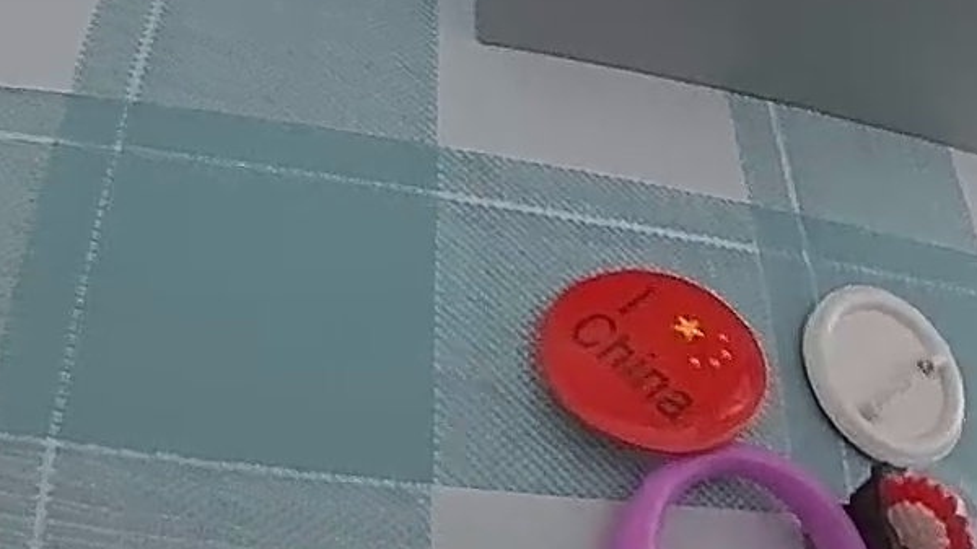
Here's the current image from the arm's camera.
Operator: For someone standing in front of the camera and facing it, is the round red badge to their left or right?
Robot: left
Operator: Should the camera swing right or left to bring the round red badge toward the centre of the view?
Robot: right
